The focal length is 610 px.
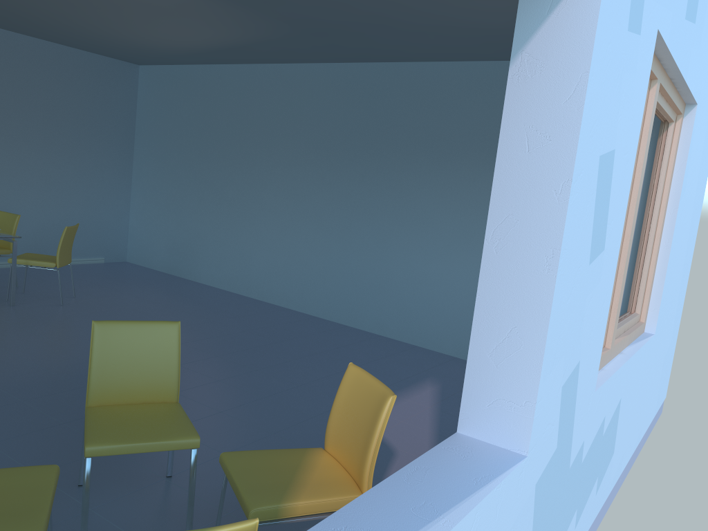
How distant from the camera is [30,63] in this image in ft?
21.6

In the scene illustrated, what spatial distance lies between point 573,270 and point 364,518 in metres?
0.87

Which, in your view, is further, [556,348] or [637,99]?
[637,99]

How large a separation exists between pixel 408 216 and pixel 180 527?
365cm

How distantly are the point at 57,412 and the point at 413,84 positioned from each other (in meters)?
3.96

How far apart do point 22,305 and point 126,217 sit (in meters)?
2.87

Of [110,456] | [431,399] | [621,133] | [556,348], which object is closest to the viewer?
[556,348]

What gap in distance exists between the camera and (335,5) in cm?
407

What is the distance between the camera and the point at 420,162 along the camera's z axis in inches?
214

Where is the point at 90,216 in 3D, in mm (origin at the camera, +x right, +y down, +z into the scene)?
(-3213, -604, 7489)

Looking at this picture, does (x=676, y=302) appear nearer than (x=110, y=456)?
No

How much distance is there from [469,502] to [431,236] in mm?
4114

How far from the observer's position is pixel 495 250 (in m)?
1.60

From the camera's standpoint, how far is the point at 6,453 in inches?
107

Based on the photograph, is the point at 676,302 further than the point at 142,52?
No

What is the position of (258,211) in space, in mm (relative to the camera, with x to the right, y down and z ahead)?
(-1013, -571, 6534)

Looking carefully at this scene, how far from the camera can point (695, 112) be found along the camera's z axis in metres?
3.28

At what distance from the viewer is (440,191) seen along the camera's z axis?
5319 millimetres

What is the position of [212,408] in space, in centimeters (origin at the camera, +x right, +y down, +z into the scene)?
(-80, 81, 348)

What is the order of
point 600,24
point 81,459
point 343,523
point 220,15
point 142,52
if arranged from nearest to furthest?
1. point 343,523
2. point 600,24
3. point 81,459
4. point 220,15
5. point 142,52

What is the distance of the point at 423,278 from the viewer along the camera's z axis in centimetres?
536

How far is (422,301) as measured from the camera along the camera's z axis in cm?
537

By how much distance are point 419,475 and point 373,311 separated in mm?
4286
